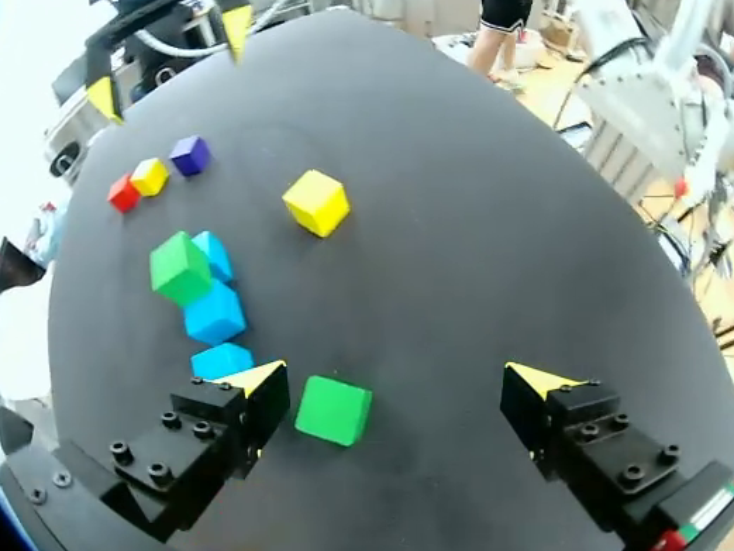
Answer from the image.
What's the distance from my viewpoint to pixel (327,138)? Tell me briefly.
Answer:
It's 26.4 centimeters away.
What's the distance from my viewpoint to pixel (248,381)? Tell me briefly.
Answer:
It's 9.0 centimeters away.
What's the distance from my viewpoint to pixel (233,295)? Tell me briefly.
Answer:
It's 19.7 centimeters away.
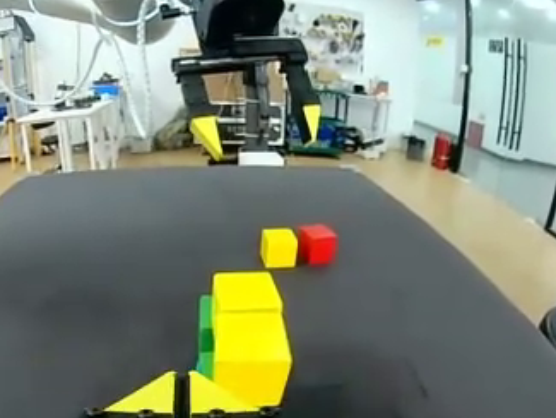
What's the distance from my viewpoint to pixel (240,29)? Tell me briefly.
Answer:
It's 30.8 centimeters away.
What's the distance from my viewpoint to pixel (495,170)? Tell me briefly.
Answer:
It's 368.3 centimeters away.
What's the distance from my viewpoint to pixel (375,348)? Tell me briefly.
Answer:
It's 26.3 centimeters away.
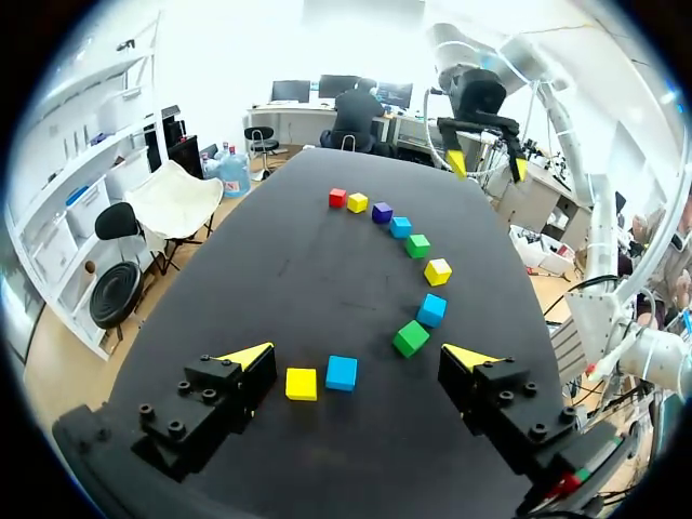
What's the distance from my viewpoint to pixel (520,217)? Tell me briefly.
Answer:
It's 166.1 centimeters away.
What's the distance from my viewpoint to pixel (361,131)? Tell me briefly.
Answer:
It's 181.7 centimeters away.
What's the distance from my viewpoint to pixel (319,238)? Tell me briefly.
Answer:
It's 41.4 centimeters away.
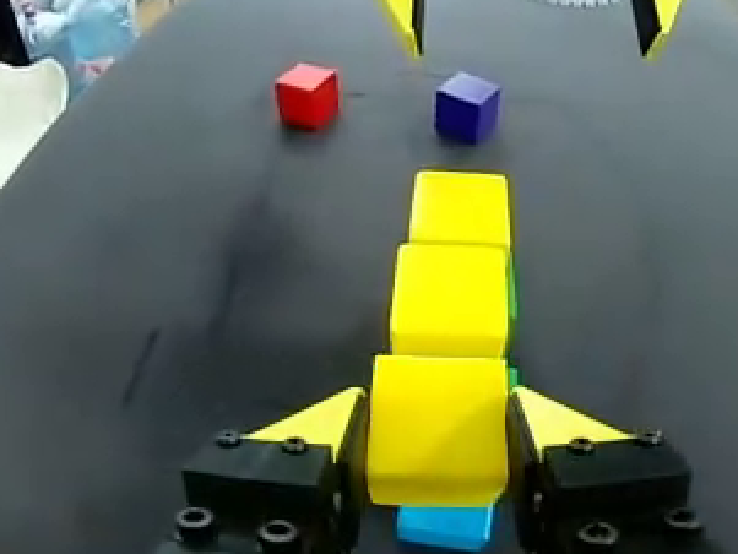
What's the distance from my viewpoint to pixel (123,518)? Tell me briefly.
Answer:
It's 18.3 centimeters away.
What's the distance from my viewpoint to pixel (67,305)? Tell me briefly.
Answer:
It's 25.1 centimeters away.
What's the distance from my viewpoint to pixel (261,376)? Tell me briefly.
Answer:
It's 22.4 centimeters away.
